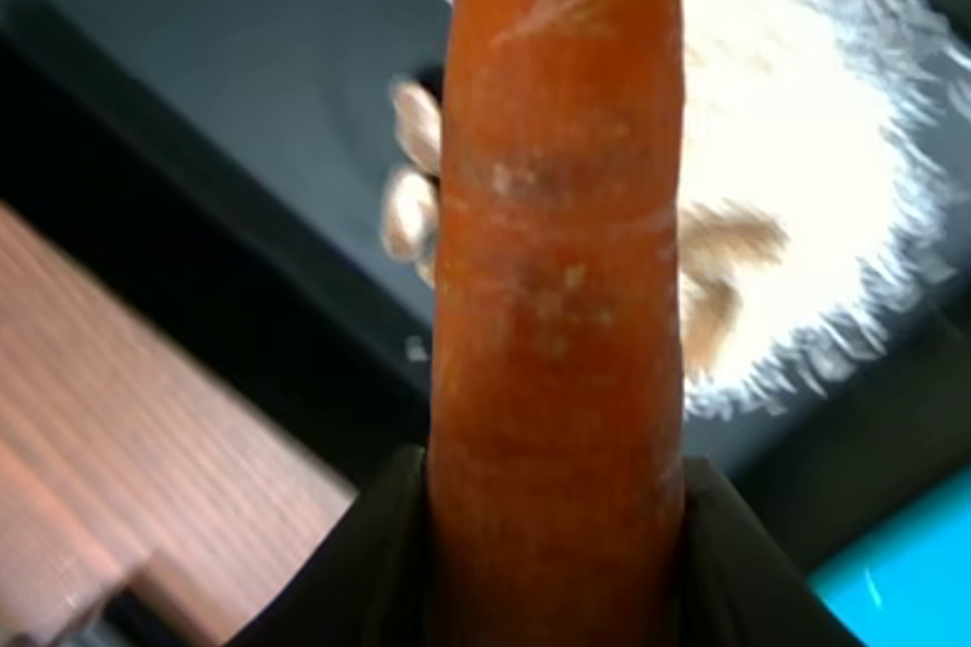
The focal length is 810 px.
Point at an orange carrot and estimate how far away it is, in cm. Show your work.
Position in the image: (559, 364)
Edges: (442, 204), (675, 208)
Apparent span = sqrt((675 - 442)^2 + (208 - 204)^2) = 233 px
Real span: about 2.1 cm
Distance from the camera = focal length * real span / apparent span = 810 * 2.1 / 233 = 7.3 cm
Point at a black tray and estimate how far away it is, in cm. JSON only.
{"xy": [223, 265], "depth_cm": 22.8}
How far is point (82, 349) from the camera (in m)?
0.259
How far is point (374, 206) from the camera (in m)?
0.219
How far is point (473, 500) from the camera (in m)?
0.070
